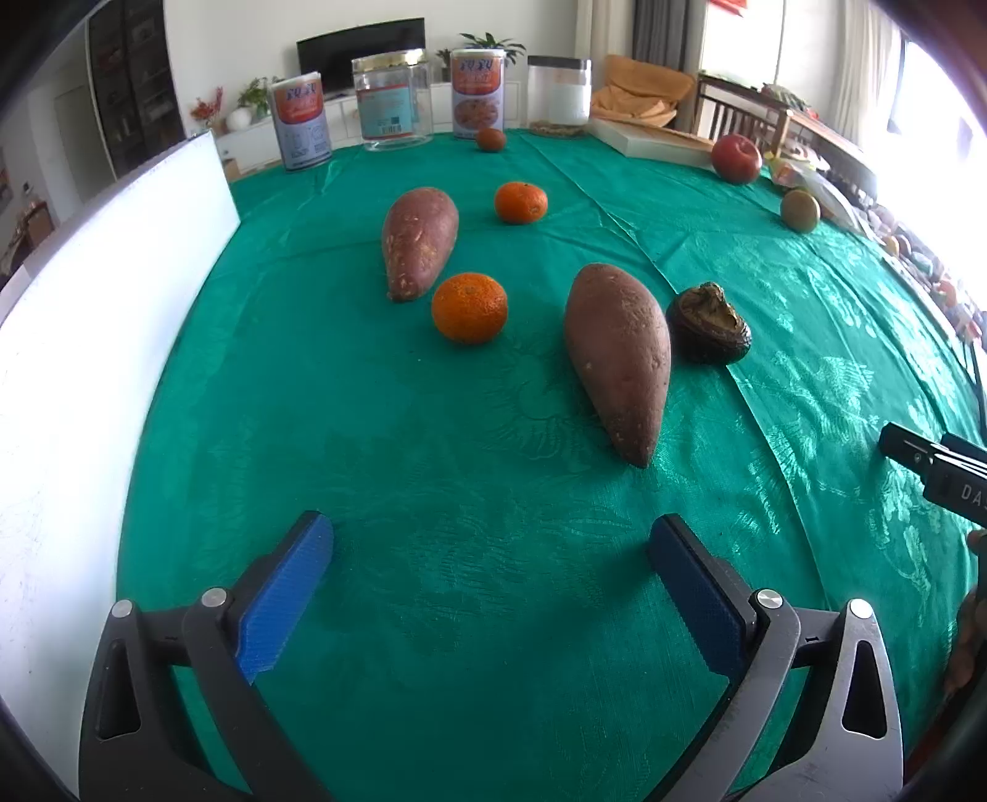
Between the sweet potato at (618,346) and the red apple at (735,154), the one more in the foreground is the sweet potato.
